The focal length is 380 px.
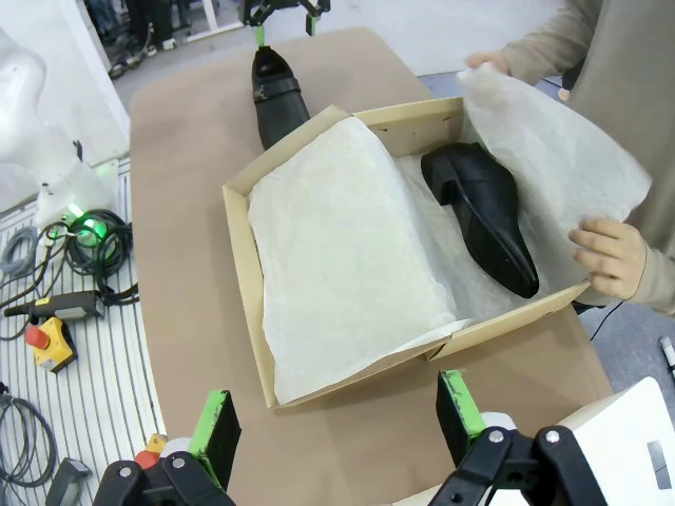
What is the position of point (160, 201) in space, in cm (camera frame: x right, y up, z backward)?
(-30.4, 11.2, -63.4)

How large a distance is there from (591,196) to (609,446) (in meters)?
0.280

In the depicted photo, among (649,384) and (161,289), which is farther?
(161,289)

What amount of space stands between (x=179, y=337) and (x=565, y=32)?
748 mm

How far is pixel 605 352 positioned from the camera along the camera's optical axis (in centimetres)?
113.1

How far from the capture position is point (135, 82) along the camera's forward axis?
2.140m

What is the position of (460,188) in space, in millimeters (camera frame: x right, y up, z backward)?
(165, 99, -469)

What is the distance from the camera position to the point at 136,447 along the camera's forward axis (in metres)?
0.536

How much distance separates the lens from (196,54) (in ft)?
6.972

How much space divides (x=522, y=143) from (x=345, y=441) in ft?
1.400

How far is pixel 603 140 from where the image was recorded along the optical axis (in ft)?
1.186

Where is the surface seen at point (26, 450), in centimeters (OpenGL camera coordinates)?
(-61.2, -37.3, -52.6)

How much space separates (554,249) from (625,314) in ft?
3.752

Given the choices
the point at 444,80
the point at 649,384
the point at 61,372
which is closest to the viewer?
the point at 649,384

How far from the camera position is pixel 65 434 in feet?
1.813

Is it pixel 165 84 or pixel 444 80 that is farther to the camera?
pixel 444 80

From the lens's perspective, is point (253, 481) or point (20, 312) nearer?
point (253, 481)

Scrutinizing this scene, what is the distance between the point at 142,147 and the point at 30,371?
0.542 metres

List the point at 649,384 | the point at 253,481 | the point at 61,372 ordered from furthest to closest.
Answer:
the point at 61,372 → the point at 253,481 → the point at 649,384

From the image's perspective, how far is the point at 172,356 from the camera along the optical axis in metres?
0.505

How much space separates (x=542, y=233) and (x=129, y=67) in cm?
275.0

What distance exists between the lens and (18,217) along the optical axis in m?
0.804

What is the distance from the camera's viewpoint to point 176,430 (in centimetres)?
45.5
